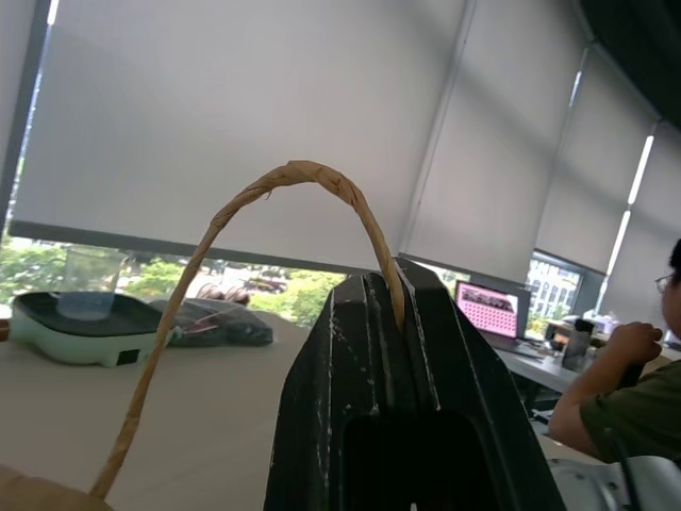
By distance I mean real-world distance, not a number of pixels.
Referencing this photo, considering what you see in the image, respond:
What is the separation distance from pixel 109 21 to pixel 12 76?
0.628ft

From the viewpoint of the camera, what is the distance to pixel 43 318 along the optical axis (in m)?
0.537

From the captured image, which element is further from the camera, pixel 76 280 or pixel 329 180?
pixel 76 280

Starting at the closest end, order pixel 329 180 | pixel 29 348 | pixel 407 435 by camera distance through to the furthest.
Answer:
1. pixel 407 435
2. pixel 329 180
3. pixel 29 348

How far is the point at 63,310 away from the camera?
1.909ft

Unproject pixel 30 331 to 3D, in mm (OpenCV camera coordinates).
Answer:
(-399, 100, 530)

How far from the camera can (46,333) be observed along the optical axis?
52.3 centimetres

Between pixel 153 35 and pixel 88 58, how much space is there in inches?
5.18

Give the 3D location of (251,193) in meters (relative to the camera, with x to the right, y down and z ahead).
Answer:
(-0.023, -0.016, 0.108)

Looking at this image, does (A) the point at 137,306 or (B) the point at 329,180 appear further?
(A) the point at 137,306

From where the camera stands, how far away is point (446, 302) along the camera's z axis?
72 mm

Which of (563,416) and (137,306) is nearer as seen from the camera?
(137,306)

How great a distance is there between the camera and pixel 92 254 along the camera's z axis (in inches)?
23.27

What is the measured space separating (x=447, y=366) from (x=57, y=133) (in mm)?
863

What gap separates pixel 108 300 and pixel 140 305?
6.8 centimetres

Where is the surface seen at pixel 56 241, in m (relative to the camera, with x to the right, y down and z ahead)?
(-0.511, -0.024, 0.745)

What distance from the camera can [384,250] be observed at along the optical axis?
83 millimetres

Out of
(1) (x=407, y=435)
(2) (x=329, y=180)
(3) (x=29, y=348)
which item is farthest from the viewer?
(3) (x=29, y=348)

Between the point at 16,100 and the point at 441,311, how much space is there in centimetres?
83.0

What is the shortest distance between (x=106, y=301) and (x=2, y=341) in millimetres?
132

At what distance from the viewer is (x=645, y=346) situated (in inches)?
35.51

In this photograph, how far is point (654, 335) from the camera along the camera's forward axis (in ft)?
2.978

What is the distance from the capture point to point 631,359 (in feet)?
2.964
